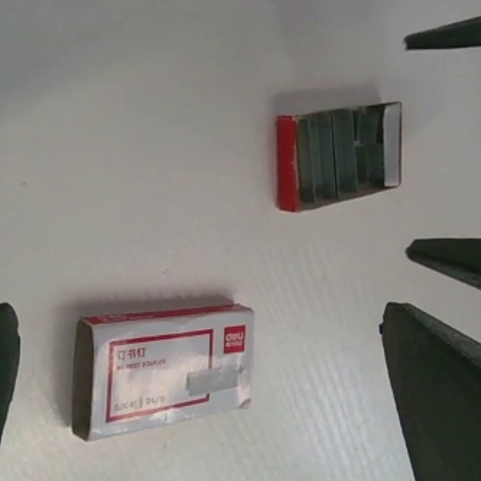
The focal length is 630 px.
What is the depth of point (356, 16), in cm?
26.2
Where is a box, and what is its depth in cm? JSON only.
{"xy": [163, 361], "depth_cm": 21.2}
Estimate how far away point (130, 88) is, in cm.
20.2
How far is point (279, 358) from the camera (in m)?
0.264
